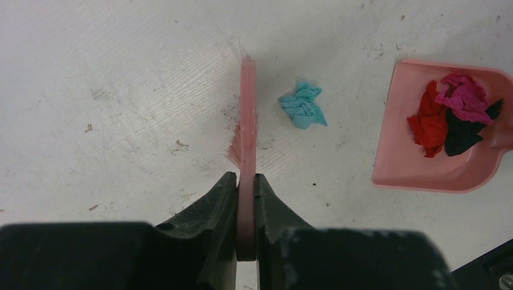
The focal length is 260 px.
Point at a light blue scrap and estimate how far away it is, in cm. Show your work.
Location: (298, 105)
Edges: (298, 83), (305, 128)
Size in pixels = sqrt((305 - 298)**2 + (128 - 83)**2) = 46 px
Physical size ~ 4.9 cm
Depth = focal length * physical size / size in pixels = 260 * 4.9 / 46 = 27.7 cm
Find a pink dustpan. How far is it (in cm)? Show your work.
Location: (457, 174)
Edges: (439, 191), (453, 64)
Size in pixels = sqrt((453 - 439)**2 + (191 - 64)**2) = 128 px
Physical size ~ 15.0 cm
Depth = focal length * physical size / size in pixels = 260 * 15.0 / 128 = 30.5 cm
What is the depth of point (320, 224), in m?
0.326
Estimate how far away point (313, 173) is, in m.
0.307
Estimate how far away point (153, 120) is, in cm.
27.7
